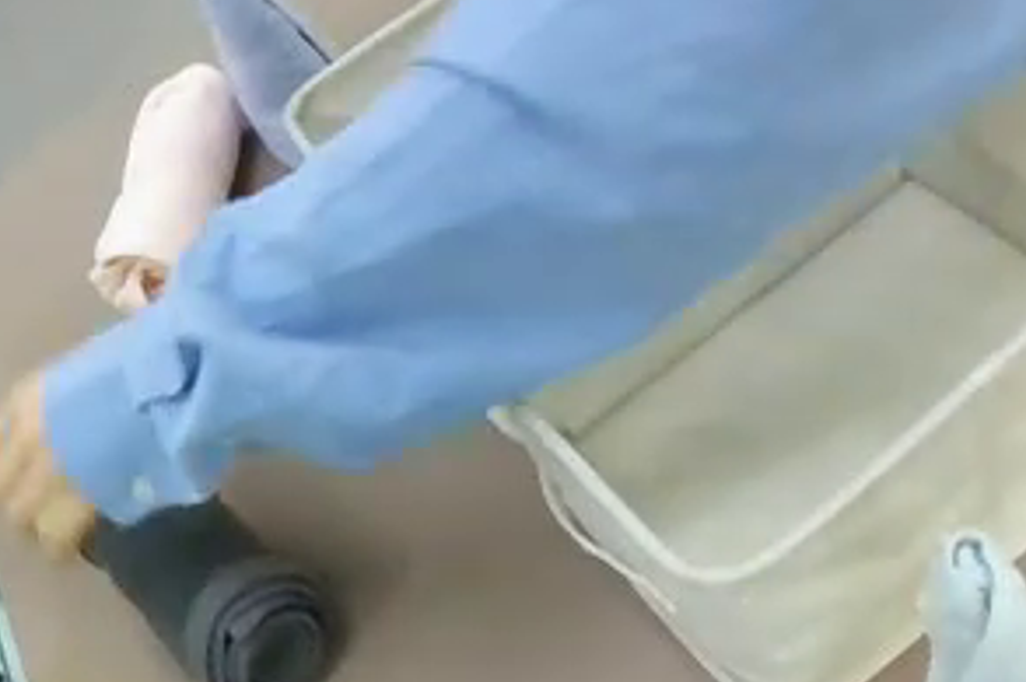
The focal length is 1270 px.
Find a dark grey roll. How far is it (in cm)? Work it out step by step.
Location: (253, 631)
Edges: (166, 643), (268, 553)
Size in pixels = sqrt((268 - 166)^2 + (643 - 553)^2) = 136 px
Physical size ≈ 7.4 cm
Distance from the camera = focal length * physical size / size in pixels = 1270 * 7.4 / 136 = 69.1 cm
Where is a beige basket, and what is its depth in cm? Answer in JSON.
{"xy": [891, 327], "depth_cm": 62.7}
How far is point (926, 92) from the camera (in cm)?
40.5
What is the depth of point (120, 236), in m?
0.86
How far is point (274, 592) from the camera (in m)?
0.64
